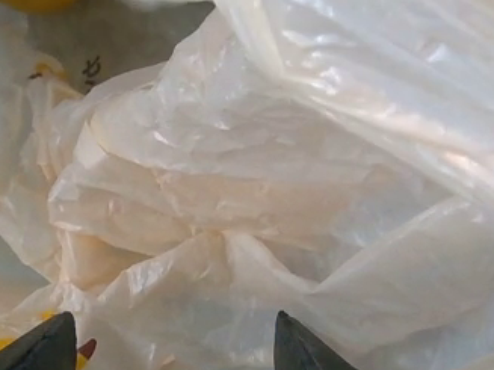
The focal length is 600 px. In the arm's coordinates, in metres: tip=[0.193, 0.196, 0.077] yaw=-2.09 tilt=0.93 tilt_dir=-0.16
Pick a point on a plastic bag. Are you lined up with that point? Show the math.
Plastic bag: at (230, 192)
Where the gripper would land, going straight down: (192, 324)
Error right in the image: about 0.012 m
Error up in the image: about 0.035 m
Image right, in the arm's axes = (cos(yaw), sin(yaw)) = (cos(-2.09), sin(-2.09)) = (-0.496, -0.868)
Image up, in the arm's axes = (-sin(yaw), cos(yaw)) = (0.868, -0.496)
Move = error right * image right + error up * image up = 0.012 * (-0.496, -0.868) + 0.035 * (0.868, -0.496) = (0.024, -0.028) m
Goal = tip + move = (0.193, 0.196) + (0.024, -0.028) = (0.217, 0.168) m
Distance to move = sqrt(0.024^2 + (-0.028)^2) = 0.037 m
Lined up (within 0.02 m)? 0.037 >= 0.02, so no
